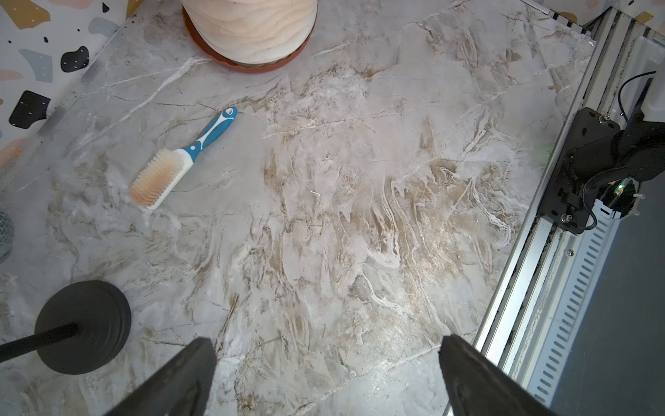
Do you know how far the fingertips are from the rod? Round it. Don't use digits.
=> Fifteen inches.
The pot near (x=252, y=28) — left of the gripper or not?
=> Yes.
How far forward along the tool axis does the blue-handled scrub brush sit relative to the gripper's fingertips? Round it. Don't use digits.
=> Ten inches.
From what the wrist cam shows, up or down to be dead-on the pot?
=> Up.
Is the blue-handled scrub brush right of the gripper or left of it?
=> Left.
